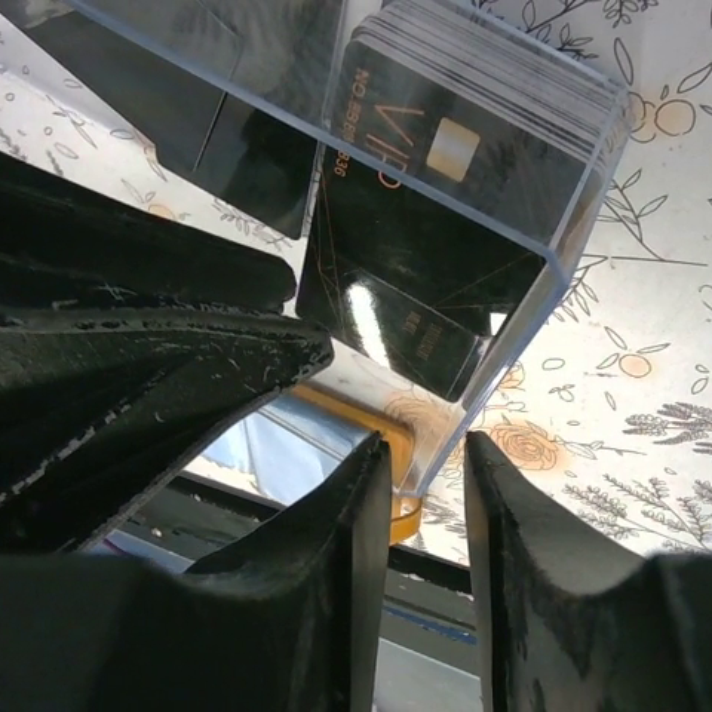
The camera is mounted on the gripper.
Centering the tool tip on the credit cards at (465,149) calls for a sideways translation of 7mm right.
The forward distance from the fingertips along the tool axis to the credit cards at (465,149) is 16mm.
